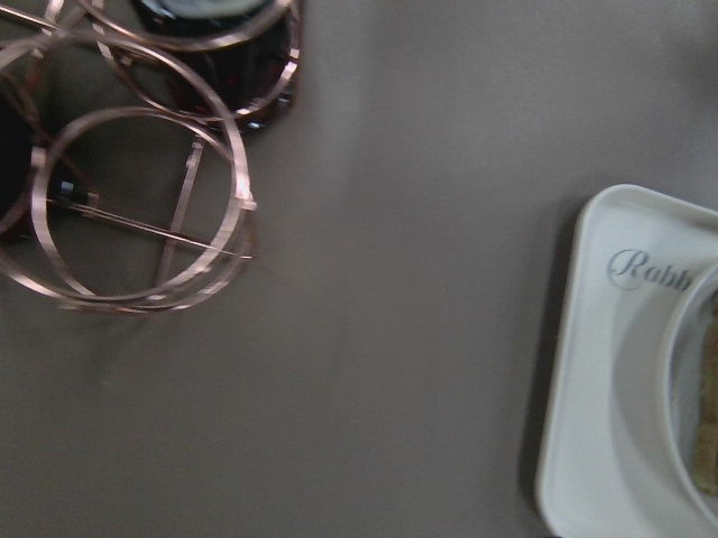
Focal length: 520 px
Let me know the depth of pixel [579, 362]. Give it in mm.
326 millimetres

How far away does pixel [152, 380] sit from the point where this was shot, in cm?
28.9 centimetres

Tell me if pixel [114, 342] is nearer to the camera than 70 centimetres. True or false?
true

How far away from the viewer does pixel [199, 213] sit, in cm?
30.2 centimetres

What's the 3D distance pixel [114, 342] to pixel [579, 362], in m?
0.275 metres

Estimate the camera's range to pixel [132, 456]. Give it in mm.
285 millimetres

